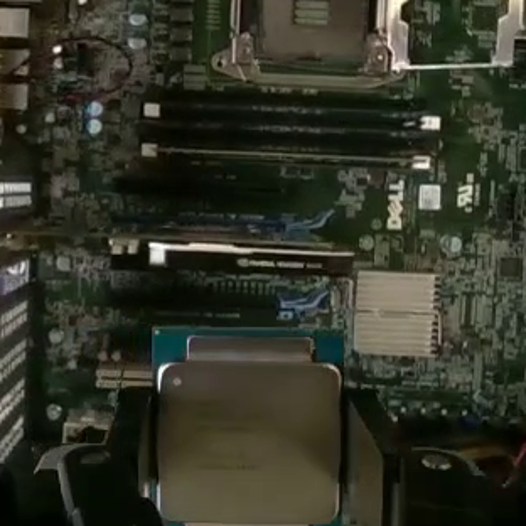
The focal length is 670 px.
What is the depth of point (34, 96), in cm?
35.2
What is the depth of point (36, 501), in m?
0.107
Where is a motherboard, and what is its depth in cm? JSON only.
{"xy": [466, 235], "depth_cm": 36.1}
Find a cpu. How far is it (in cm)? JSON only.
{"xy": [246, 440], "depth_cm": 15.6}
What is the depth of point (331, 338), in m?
0.163
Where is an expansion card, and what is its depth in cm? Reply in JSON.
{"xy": [230, 253], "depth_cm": 29.0}
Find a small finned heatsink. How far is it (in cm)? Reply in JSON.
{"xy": [397, 311], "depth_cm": 35.7}
